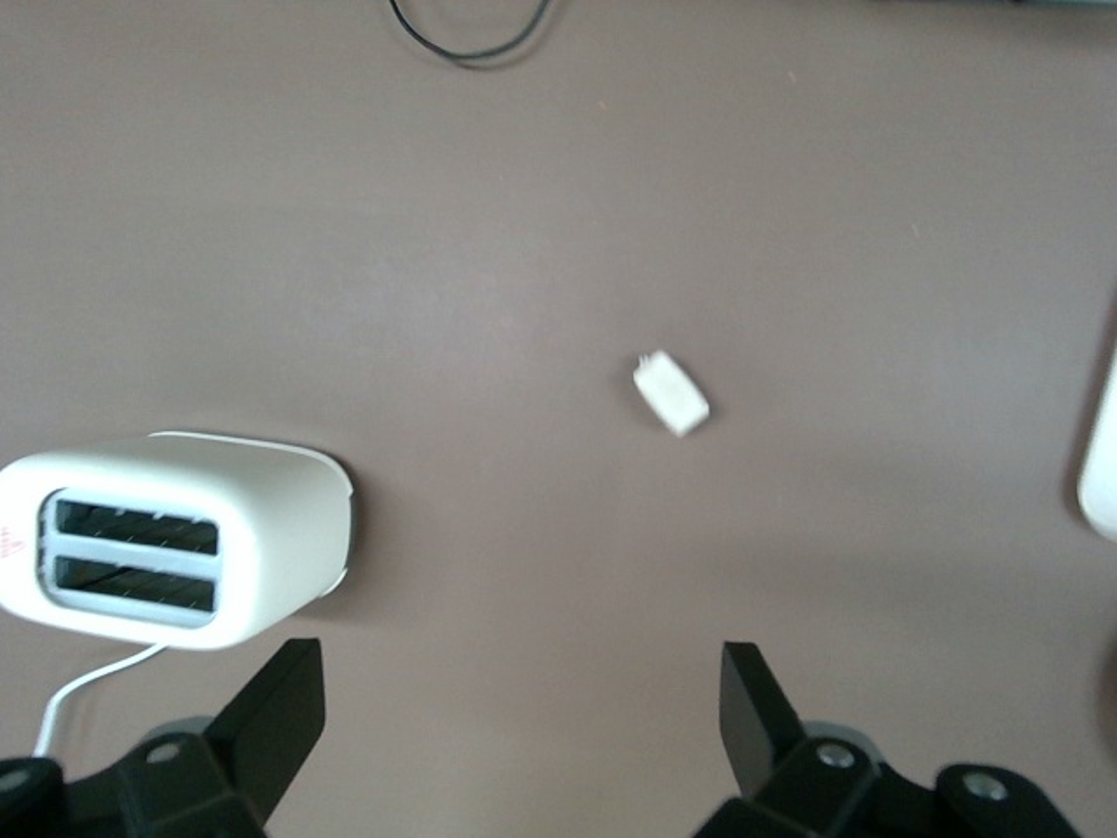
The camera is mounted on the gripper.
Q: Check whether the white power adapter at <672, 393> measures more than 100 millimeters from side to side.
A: nope
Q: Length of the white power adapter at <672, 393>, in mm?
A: 75 millimeters
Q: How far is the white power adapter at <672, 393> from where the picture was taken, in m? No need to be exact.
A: 0.55 meters
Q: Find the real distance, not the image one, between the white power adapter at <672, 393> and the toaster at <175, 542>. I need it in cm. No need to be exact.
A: 40 centimeters
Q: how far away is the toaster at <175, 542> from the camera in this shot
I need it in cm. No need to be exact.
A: 50 centimeters
